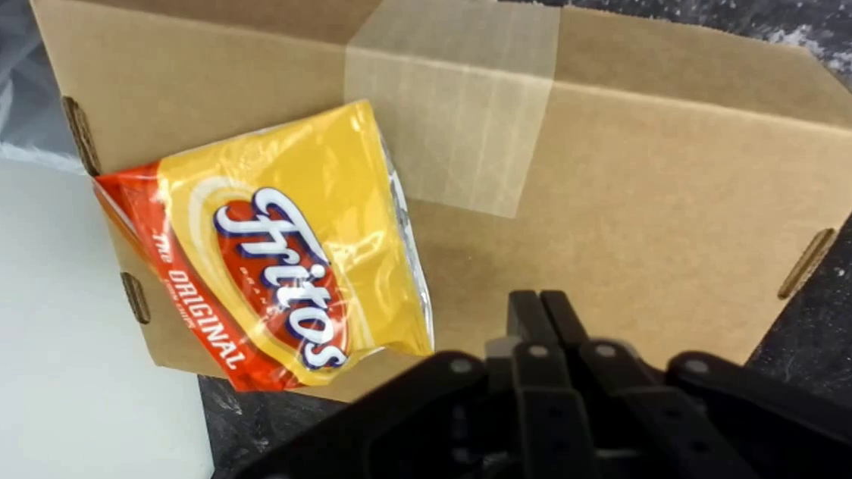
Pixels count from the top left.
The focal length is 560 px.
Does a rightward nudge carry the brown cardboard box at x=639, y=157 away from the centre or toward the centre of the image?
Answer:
Away from the centre
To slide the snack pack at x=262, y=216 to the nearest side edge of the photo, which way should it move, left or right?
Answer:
Left
